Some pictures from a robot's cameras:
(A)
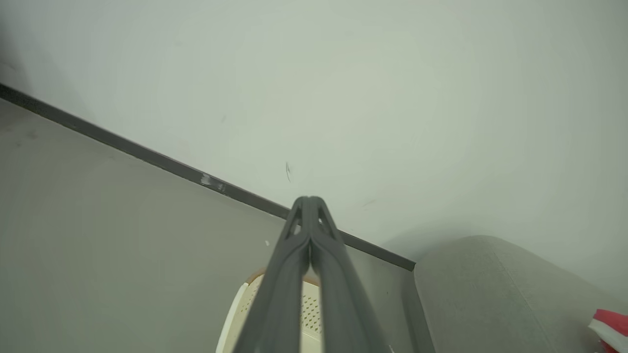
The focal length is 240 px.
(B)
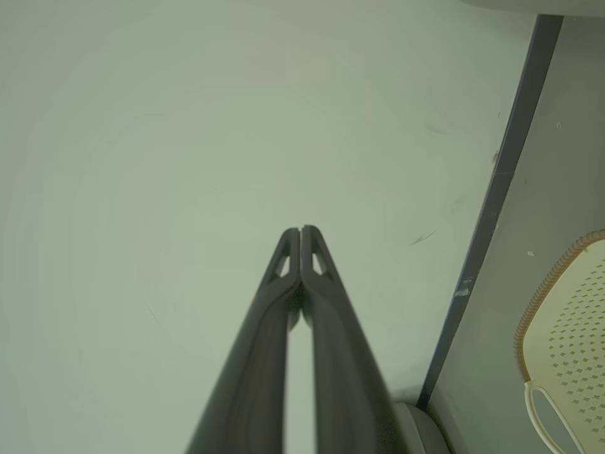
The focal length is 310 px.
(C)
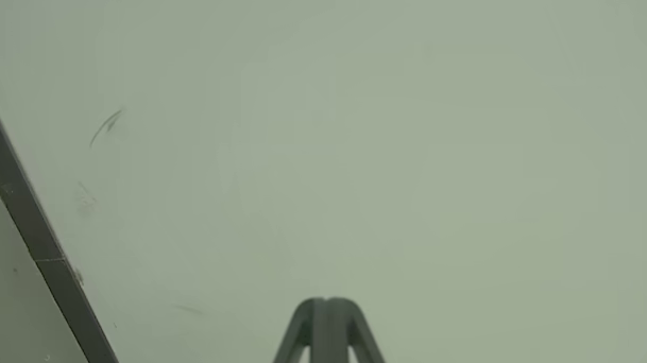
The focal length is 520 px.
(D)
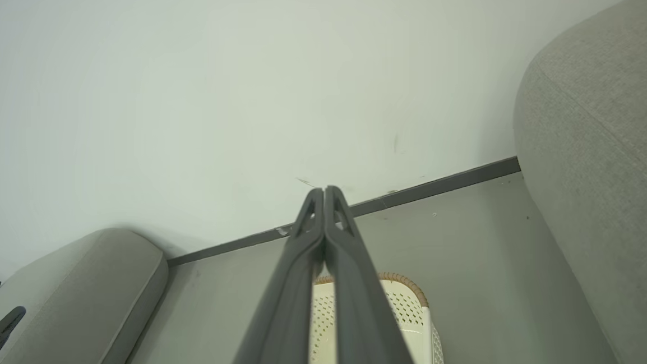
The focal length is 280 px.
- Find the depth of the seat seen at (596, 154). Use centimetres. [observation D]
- 22.6 cm.
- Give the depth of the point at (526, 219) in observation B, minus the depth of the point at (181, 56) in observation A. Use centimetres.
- 9.7 cm.
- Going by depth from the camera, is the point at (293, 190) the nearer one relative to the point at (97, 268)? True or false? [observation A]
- False.
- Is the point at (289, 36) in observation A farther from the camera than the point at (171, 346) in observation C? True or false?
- False.
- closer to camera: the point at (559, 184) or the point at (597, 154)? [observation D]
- The point at (597, 154).
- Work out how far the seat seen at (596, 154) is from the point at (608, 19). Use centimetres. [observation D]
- 16.4 cm.
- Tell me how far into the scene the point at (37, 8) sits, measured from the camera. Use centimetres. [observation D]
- 47.3 cm.
